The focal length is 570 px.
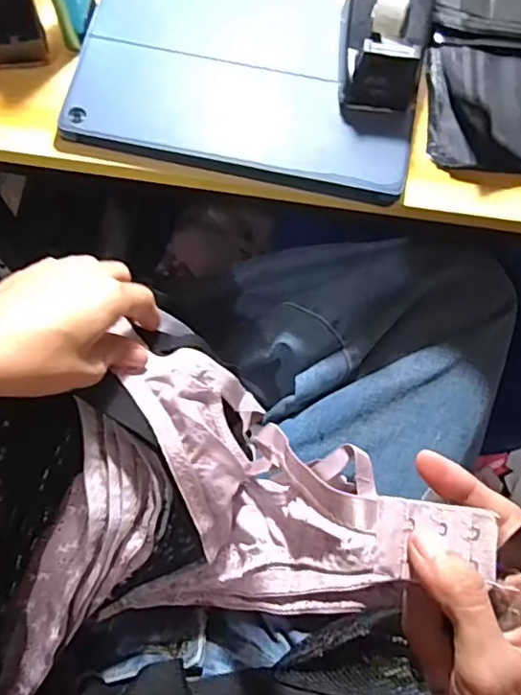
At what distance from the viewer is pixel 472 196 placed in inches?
15.85

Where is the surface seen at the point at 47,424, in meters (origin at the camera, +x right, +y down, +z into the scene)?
(-0.119, 0.043, 0.313)

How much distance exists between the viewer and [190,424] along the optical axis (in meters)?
0.32

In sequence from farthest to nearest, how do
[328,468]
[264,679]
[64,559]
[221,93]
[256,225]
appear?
1. [256,225]
2. [328,468]
3. [221,93]
4. [264,679]
5. [64,559]

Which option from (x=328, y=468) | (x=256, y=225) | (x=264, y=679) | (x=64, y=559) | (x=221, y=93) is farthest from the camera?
(x=256, y=225)

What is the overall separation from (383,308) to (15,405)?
30.1 cm

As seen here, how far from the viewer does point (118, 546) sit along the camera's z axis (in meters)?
0.33

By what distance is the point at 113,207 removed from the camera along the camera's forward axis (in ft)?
3.20

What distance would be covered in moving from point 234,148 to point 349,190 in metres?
0.09

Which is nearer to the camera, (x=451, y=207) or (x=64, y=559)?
(x=64, y=559)

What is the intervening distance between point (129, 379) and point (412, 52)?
27.0 cm

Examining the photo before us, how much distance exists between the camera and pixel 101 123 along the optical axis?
386 millimetres

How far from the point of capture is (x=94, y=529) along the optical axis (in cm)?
31.4

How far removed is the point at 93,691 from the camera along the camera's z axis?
34.5 cm

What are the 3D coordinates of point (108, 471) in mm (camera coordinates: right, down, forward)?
(-88, 71, 324)

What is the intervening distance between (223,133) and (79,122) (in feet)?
0.33

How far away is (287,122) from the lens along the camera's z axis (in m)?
0.40

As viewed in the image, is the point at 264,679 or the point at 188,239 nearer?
the point at 264,679

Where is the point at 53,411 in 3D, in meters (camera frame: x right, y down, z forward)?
(-0.117, 0.036, 0.316)

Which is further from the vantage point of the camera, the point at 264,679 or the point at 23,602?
the point at 264,679

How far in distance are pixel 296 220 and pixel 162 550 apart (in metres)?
0.65

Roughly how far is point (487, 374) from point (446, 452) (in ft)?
0.25

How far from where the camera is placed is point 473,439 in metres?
0.49
